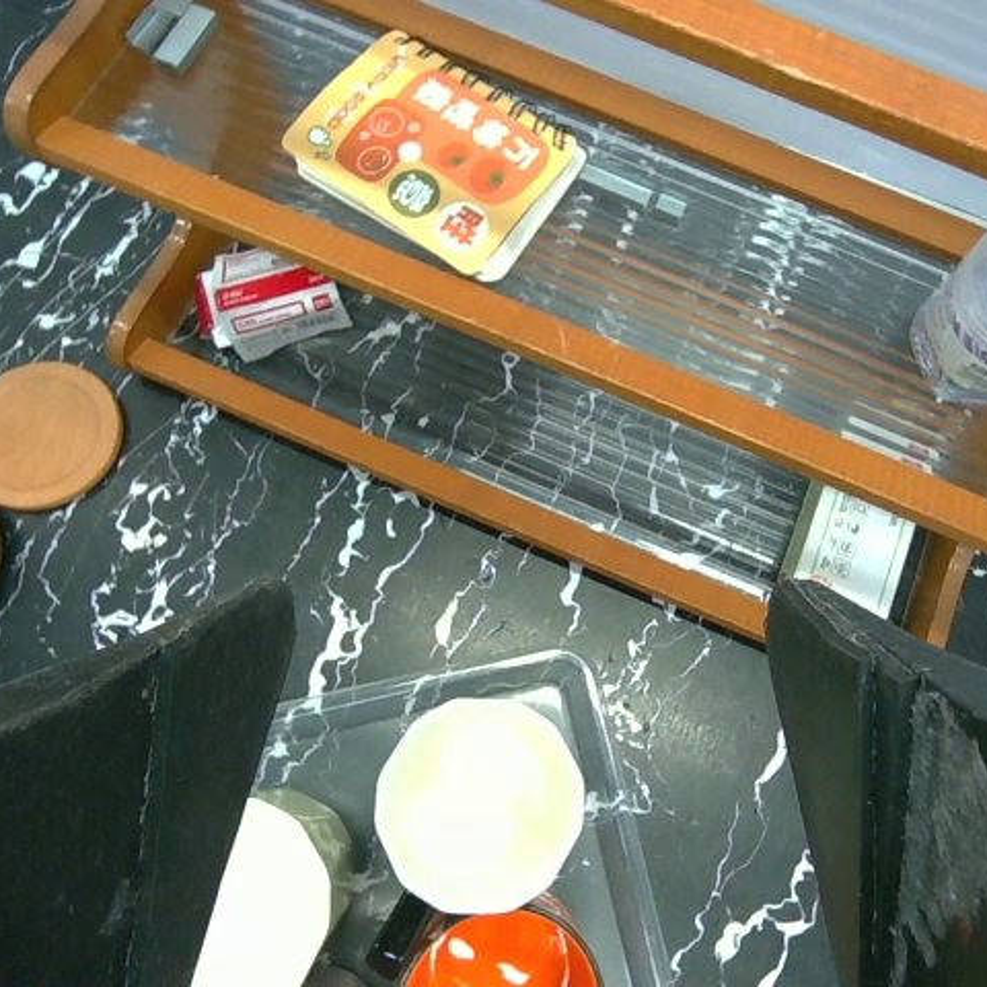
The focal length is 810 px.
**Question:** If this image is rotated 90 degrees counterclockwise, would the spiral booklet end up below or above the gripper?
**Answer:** below

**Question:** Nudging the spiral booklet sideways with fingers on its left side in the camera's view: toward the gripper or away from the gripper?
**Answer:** toward the gripper

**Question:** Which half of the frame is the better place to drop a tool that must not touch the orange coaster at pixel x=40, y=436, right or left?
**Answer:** right

